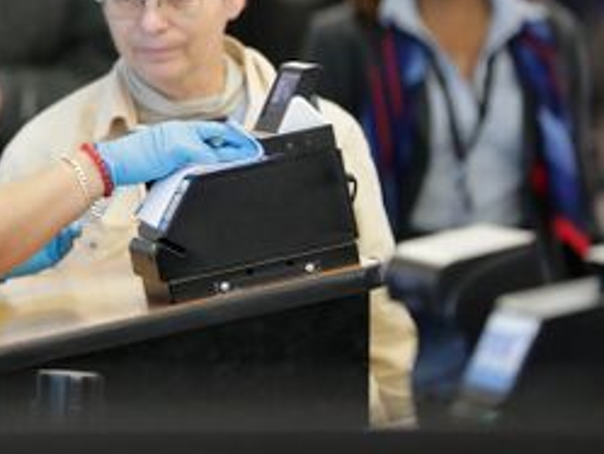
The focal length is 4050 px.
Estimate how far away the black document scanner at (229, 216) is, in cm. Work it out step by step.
Edge pixels: (131, 242), (352, 194)
Actual size ~ 27.1 cm
Size in the image = sqrt((352 - 131)**2 + (242 - 194)**2) = 226 px
Distance = focal length * actual size / size in the image = 4050 * 27.1 / 226 = 485.6 cm
